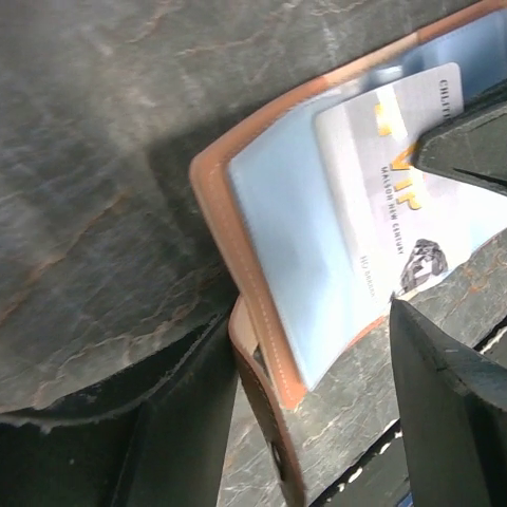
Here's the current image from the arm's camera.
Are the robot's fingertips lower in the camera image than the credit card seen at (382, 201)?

yes

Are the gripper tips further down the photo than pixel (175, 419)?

no

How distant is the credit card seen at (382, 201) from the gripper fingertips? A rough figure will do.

49 mm

